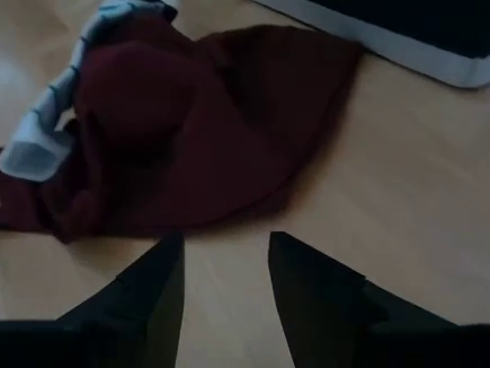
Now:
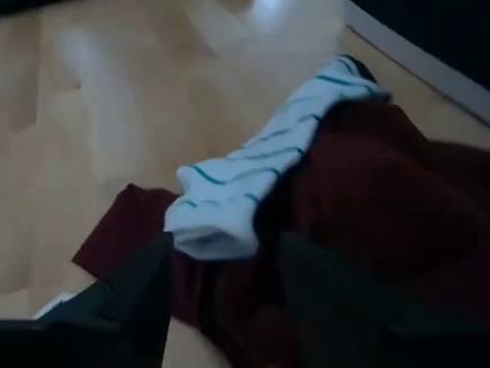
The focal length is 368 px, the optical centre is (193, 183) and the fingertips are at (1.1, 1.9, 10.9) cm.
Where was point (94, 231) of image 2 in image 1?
out of view
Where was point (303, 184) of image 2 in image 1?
[80, 94]
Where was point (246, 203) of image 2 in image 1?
[31, 116]
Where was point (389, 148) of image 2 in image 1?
[139, 46]
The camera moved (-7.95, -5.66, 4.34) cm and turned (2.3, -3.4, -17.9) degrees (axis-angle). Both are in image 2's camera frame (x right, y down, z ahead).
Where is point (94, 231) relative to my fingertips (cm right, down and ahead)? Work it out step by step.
Same point in image 1: out of view, so can't triangulate
Estimated depth ≈ 21.2 cm
Right of the camera = (x − centre x) × depth / focal length = (94 − 193) × 21.2 / 368 = -5.7 cm
Down from the camera = (y − centre y) × depth / focal length = (231 − 183) × 21.2 / 368 = 2.8 cm
Offset = (right, down, depth) − fingertips = (-5.7, 2.8, 21.2) − (1.1, 1.9, 10.9) = (-6.8, 0.9, 10.3) cm
Would closing now pinch that exact spot? no
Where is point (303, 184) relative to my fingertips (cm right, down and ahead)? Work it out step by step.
Same point in image 1: (80, 94)
Lens distortion: small
With the camera's turn undone = (80, 94) rotated by (-2.3, 3.4, 17.9) degrees = (134, 84)
Disparity in x = 134 − 303 = -169 px
Pixels from centre = 134 − 193 = -59 px
Depth = (focal length × move right − pixels from centre × move ahead) / disparity = (368 × (-7.95) − (-59) × 4.34) / (-169) = (-2925.6 − (-256.06)) / (-169) = -2669.54 / (-169) = 15.8 cm
Right of the camera = (x − centre x) × depth / focal length = (303 − 193) × 15.8 / 368 = 4.7 cm
Down from the camera = (y − centre y) × depth / focal length = (184 − 183) × 15.8 / 368 = 0.0 cm
Offset = (right, down, depth) − fingertips = (4.7, 0.0, 15.8) − (1.1, 1.9, 10.9) = (3.6, -1.9, 4.9) cm
Would closing now pinch that exact spot? no
